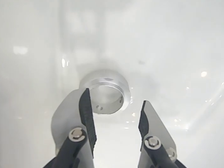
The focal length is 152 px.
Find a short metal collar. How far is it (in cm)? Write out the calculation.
Location: (104, 94)
Edge pixels: (94, 70), (118, 110)
Apparent size = √((118 − 94)² + (110 − 70)²) = 47 px
Real size ≈ 4.6 cm
Depth = focal length × real size / apparent size = 152 × 4.6 / 47 = 14.9 cm
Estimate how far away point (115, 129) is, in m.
0.187
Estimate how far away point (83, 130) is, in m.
0.092
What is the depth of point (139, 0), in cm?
10.0
